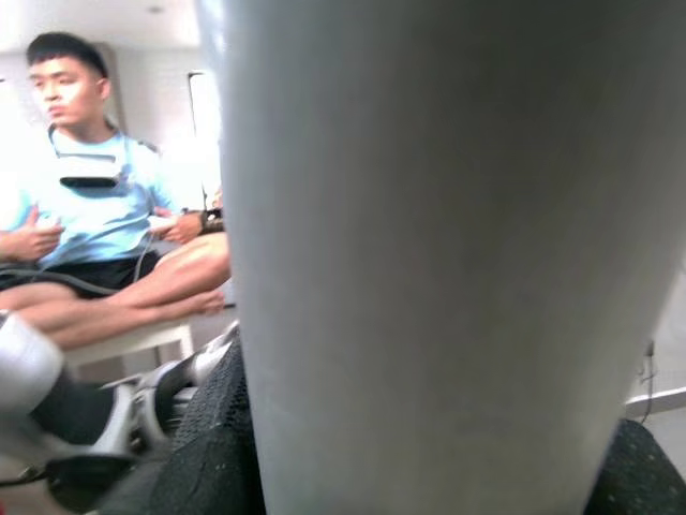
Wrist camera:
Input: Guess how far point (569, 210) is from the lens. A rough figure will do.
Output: 4 cm.
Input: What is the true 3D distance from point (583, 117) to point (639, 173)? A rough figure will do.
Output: 1 cm.
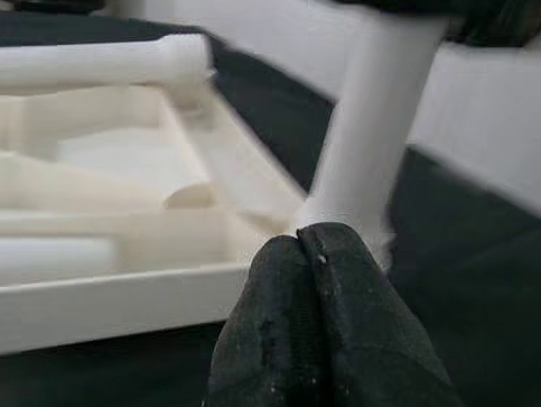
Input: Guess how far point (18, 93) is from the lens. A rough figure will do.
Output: 36 cm.
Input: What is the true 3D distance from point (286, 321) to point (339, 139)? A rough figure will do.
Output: 15 cm.
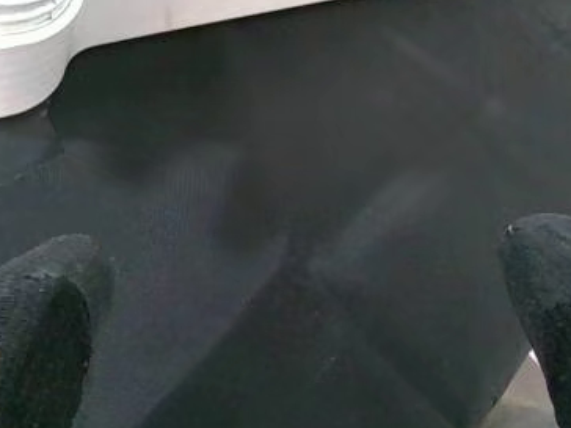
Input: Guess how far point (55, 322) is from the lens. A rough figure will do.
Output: 8 cm.
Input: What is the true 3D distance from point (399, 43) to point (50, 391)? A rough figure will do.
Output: 21 cm.
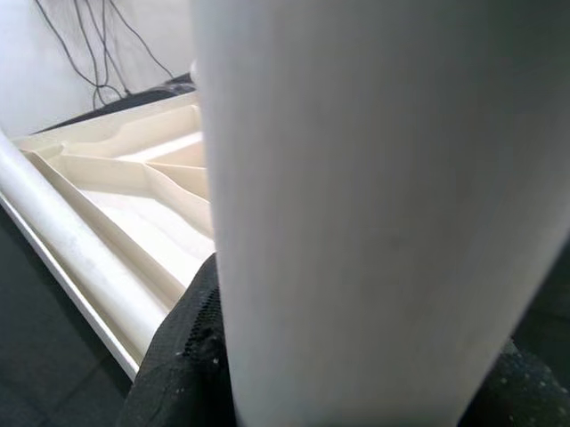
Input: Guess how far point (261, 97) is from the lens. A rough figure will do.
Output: 4 cm.
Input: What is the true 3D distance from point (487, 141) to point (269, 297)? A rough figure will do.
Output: 4 cm.
